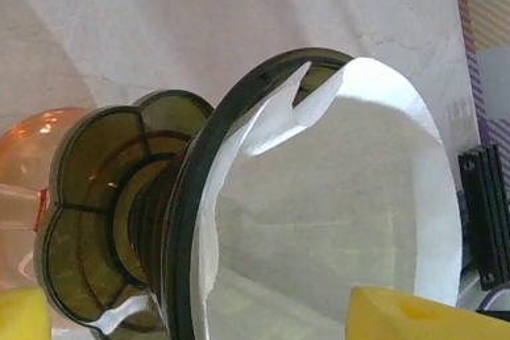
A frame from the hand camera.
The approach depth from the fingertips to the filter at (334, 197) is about 6.8 cm.
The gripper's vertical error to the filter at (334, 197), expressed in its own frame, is 2.2 cm down.
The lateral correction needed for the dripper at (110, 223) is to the left.
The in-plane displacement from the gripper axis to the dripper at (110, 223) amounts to 2.9 cm to the left and 3.6 cm down.
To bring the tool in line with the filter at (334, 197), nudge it right.
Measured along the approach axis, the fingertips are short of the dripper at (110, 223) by 7.3 cm.
